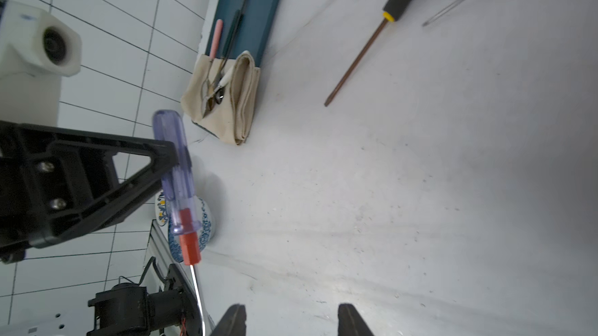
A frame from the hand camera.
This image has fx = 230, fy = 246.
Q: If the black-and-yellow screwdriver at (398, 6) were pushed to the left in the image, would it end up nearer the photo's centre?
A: yes
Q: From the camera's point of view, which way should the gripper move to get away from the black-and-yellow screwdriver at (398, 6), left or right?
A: left
